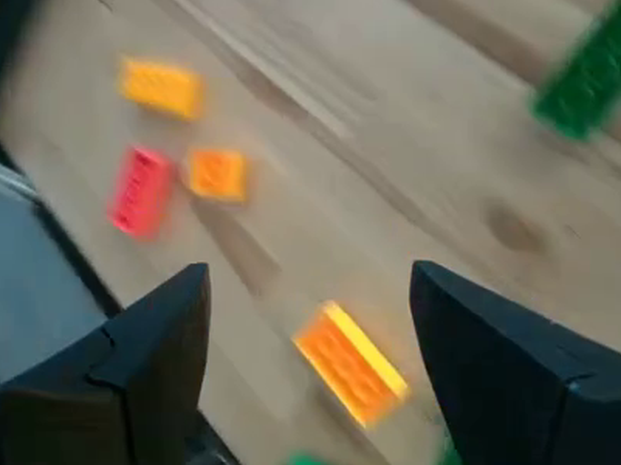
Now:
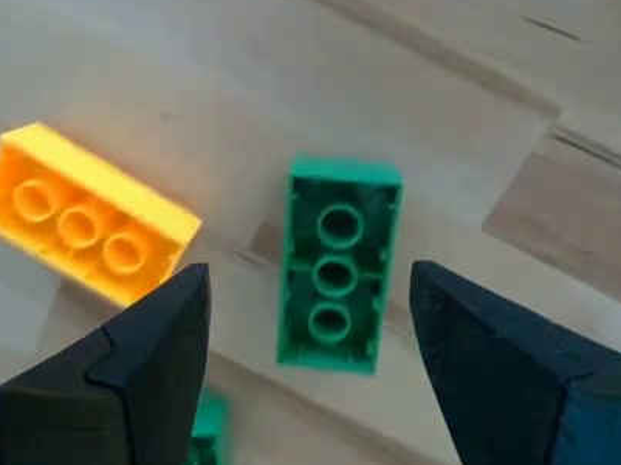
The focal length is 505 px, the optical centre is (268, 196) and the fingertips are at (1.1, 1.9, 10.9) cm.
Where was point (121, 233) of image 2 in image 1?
[364, 375]
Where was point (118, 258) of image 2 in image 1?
[358, 388]
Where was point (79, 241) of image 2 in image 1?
[342, 372]
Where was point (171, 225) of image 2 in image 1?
[391, 381]
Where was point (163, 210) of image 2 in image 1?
[388, 370]
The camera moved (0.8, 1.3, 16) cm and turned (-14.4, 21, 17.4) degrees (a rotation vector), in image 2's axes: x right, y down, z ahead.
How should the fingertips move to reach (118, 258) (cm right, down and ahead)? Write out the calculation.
In image 1: (358, 388)
Lens distortion: small
Without the rotation = (358, 388) rotated by (14.4, -21, -17.4) degrees = (204, 246)
Shift in x = 204 − 118 = 86 px
Pixels from centre = 204 − 268 = -64 px
Depth = (focal length × move right − pixels from centre × move ahead) / shift = (505 × 0.8 − (-64) × 16) / 86 = (404 − (-1024)) / 86 = 1428 / 86 = 16.6 cm
Right of the camera = (x − centre x) × depth / focal length = (118 − 268) × 16.6 / 505 = -4.9 cm
Down from the camera = (y − centre y) × depth / focal length = (258 − 196) × 16.6 / 505 = 2.0 cm
From the fingertips = (right, down, depth) − fingertips = (-4.9, 2.0, 16.6) − (1.1, 1.9, 10.9) = (-6.0, 0.1, 5.7) cm
Would the fingertips close on that exact spot? no
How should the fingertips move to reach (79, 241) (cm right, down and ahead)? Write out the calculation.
In image 1: (342, 372)
Lens distortion: small
Without the rotation = (342, 372) rotated by (14.4, -21, -17.4) degrees = (186, 238)
Shift in x = 186 − 79 = 107 px
Pixels from centre = 186 − 268 = -82 px
Depth = (focal length × move right − pixels from centre × move ahead) / shift = (505 × 0.8 − (-82) × 16) / 107 = (404 − (-1312)) / 107 = 1716 / 107 = 16.0 cm
Right of the camera = (x − centre x) × depth / focal length = (79 − 268) × 16.0 / 505 = -6.0 cm
Down from the camera = (y − centre y) × depth / focal length = (241 − 196) × 16.0 / 505 = 1.4 cm
From the fingertips = (right, down, depth) − fingertips = (-6.0, 1.4, 16.0) − (1.1, 1.9, 10.9) = (-7.1, -0.5, 5.1) cm
Would the fingertips close on that exact spot? no
